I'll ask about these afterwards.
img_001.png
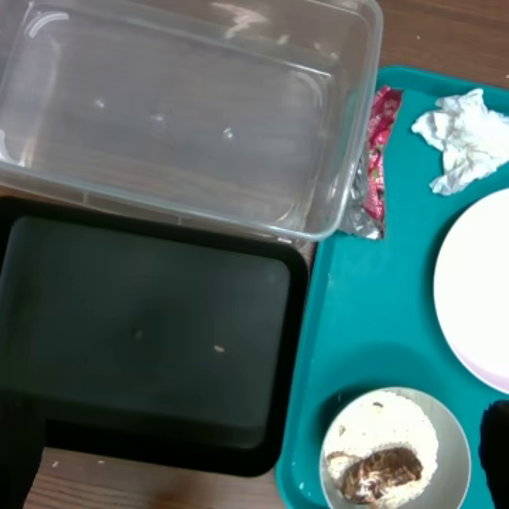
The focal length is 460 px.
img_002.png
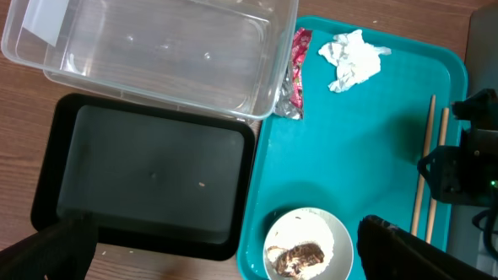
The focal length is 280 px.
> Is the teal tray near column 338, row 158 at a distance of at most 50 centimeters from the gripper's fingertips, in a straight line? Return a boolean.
True
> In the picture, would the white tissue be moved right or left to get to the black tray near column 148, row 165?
Left.
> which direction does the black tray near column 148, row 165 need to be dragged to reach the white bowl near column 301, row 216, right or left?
Right.
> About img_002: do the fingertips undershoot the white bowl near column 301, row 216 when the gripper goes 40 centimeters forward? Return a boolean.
False
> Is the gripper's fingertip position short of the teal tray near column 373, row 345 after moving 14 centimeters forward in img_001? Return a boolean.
True
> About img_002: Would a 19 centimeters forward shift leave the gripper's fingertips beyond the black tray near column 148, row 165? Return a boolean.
False
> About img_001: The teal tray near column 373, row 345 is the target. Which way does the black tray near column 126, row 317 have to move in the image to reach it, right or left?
Right.
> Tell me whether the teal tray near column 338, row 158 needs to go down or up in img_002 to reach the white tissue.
Up.
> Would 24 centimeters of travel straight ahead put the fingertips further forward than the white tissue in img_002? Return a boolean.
False
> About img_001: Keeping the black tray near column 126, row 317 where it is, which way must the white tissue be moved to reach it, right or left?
Left.
